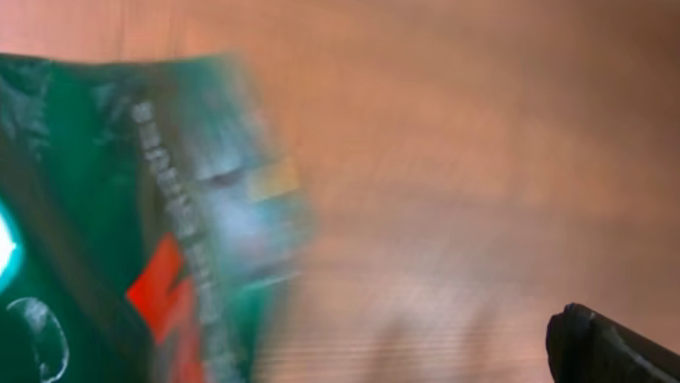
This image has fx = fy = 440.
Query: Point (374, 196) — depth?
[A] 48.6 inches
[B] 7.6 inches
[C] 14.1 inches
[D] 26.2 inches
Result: C
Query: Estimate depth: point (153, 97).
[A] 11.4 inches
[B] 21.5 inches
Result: A
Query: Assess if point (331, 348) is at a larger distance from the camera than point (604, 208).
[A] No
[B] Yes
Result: A
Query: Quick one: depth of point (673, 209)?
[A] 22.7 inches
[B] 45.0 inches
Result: A
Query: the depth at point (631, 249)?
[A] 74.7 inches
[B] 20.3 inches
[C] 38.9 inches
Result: B
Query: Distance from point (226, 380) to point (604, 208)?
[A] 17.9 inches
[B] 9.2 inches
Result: A
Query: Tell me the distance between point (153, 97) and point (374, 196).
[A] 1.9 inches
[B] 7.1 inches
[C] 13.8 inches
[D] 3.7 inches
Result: B
